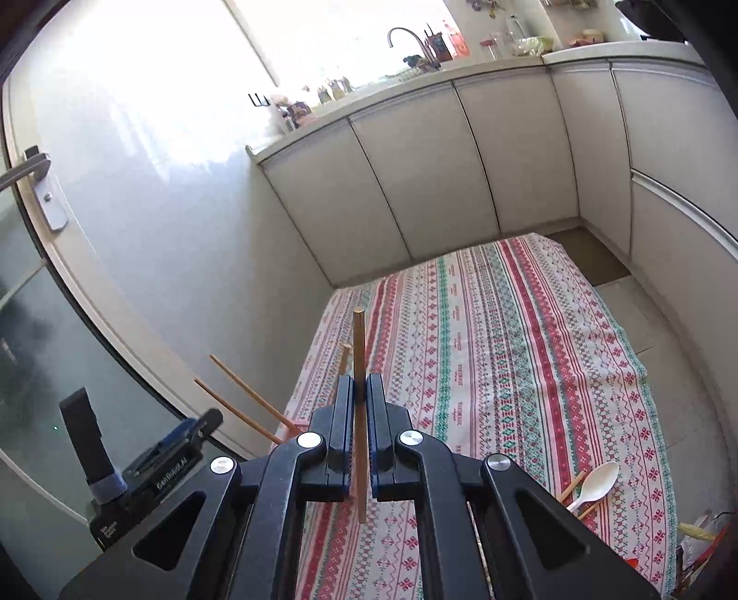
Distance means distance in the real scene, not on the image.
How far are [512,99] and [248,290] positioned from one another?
3.690ft

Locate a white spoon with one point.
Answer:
(595, 483)

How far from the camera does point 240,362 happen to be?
0.721 m

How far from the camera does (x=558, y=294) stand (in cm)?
42.1

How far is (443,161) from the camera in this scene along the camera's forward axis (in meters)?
0.901

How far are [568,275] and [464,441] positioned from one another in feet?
1.230

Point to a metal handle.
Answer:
(35, 167)

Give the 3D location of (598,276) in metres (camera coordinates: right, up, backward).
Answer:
(0.861, 0.127, -0.747)

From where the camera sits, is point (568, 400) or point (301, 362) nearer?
point (568, 400)

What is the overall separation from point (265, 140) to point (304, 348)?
36.91 inches

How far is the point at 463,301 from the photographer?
53.1cm

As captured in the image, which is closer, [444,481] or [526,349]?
[444,481]

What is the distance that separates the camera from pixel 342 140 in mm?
900

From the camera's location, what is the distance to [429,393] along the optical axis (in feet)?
1.367

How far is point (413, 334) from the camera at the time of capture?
525 mm

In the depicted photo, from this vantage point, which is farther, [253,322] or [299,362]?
[299,362]

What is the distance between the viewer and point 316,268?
4.117 feet

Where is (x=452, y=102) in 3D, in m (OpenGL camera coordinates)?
(0.321, 0.727, -0.747)

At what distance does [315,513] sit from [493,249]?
63.4cm
